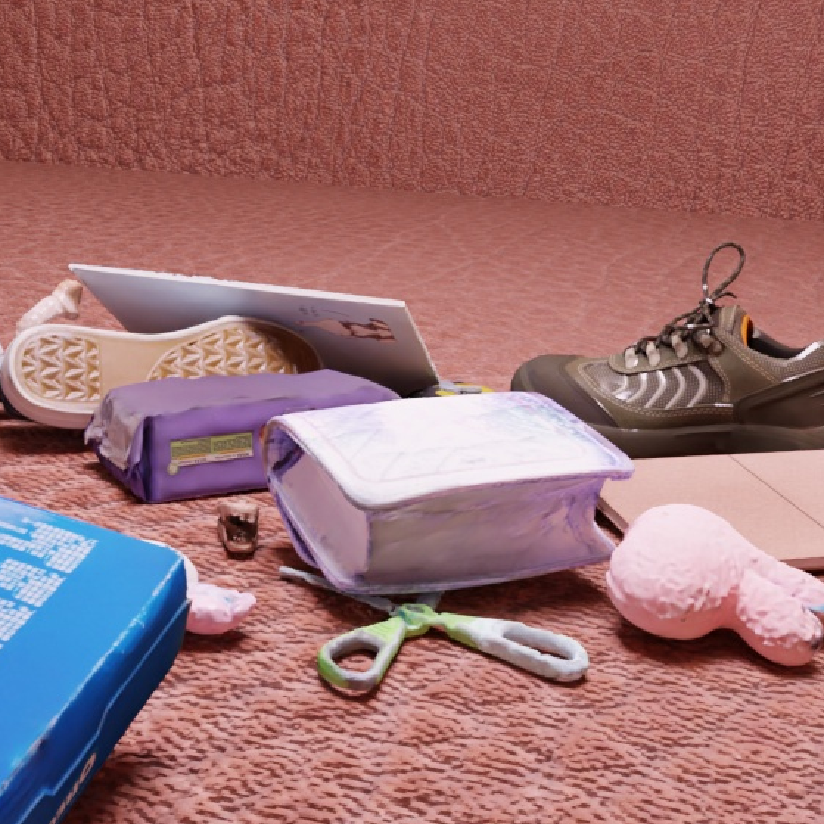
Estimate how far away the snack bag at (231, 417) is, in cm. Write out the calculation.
Opposite edges: (86, 437), (400, 396)
True span across the view ≈ 20.0 cm
Apparent span = √((400 − 86)² + (437 − 396)²) = 317 px
Focal length ≈ 1350 px
Depth = focal length × true span ÷ apparent span = 1350 × 20.0 ÷ 317 = 85.2 cm
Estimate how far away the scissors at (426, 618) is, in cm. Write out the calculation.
Opposite edges: (279, 568), (588, 665)
True span across the view ≈ 15.2 cm
Apparent span = √((588 − 279)² + (665 − 568)²) = 324 px
Depth = focal length × true span ÷ apparent span = 1350 × 15.2 ÷ 324 = 63.3 cm
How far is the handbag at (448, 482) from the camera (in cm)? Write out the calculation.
Opposite edges: (269, 491), (633, 463)
True span across the view ≈ 18.7 cm
Apparent span = √((633 − 269)² + (491 − 463)²) = 365 px
Depth = focal length × true span ÷ apparent span = 1350 × 18.7 ÷ 365 = 69.2 cm
